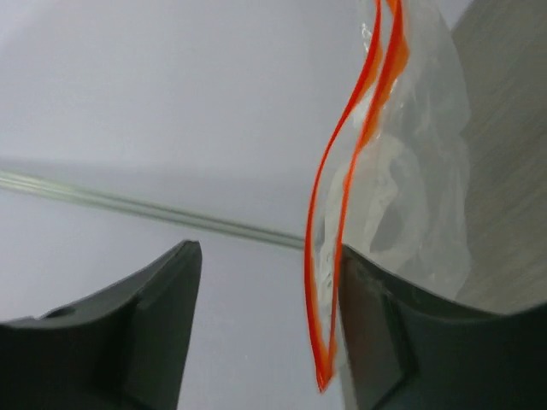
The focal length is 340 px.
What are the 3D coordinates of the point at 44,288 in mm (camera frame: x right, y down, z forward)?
(-411, 145, 593)

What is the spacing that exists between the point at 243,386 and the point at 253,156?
0.443 metres

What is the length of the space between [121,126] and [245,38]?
0.955 ft

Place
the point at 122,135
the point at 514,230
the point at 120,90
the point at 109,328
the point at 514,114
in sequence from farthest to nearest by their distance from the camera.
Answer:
the point at 122,135
the point at 120,90
the point at 514,114
the point at 514,230
the point at 109,328

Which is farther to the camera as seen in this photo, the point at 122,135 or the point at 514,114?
the point at 122,135

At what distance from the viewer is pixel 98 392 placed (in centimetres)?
6.6

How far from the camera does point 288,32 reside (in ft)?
1.737

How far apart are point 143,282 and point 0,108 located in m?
0.703

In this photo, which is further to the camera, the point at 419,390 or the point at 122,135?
the point at 122,135

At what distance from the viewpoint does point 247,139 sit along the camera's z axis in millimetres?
671

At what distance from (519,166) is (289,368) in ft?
1.738

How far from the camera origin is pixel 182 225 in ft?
2.623

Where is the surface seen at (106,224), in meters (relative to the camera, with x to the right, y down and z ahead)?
(-0.365, 0.038, 0.726)

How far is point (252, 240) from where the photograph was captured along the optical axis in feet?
2.782

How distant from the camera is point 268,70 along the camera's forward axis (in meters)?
0.571

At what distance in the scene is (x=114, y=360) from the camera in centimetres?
6.8

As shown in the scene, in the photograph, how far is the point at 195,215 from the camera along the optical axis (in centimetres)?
81.0

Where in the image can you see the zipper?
[345,195]
